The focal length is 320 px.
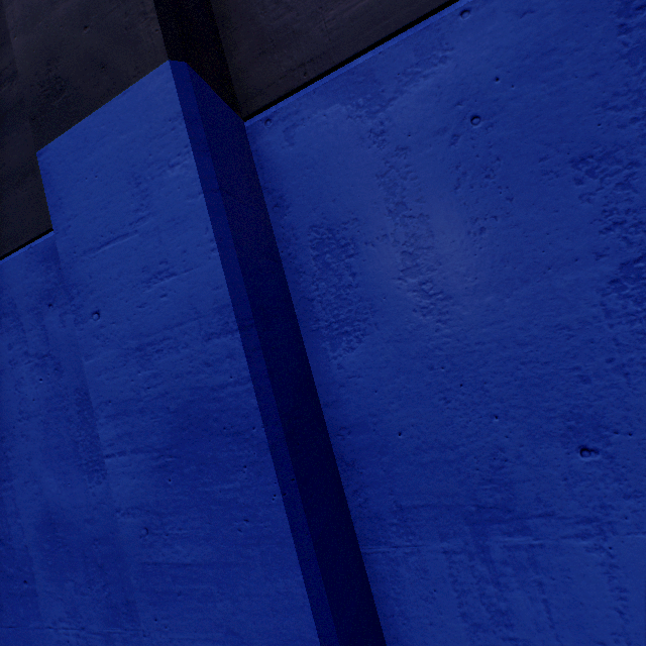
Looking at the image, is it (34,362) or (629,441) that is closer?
(629,441)

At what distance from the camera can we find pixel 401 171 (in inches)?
61.7

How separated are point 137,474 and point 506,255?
1.94m

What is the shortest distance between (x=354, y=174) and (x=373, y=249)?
40 centimetres

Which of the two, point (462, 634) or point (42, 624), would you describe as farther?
point (42, 624)

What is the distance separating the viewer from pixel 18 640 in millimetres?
2596

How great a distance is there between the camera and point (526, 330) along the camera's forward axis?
1.41 meters

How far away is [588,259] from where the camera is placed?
133 centimetres

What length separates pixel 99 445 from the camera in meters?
2.26

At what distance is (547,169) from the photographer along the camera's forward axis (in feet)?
4.50

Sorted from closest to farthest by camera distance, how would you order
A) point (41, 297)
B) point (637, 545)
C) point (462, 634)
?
point (637, 545) → point (462, 634) → point (41, 297)

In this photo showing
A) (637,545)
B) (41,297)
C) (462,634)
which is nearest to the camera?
(637,545)

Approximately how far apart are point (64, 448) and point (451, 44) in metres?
3.45

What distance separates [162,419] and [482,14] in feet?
7.54

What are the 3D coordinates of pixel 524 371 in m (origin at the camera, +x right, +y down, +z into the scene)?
(0.88, 0.21, 1.42)

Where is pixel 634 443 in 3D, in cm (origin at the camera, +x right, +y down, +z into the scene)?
(125, 48, 130)

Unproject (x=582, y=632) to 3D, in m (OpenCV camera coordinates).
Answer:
(1.10, 1.31, 1.37)

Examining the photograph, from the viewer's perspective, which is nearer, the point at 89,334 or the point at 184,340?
the point at 184,340

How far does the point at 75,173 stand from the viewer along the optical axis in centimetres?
158

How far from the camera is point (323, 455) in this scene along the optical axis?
1.58 metres

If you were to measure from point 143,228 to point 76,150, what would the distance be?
0.59 m

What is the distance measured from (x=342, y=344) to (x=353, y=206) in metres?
0.71

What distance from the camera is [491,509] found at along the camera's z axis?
1470 mm
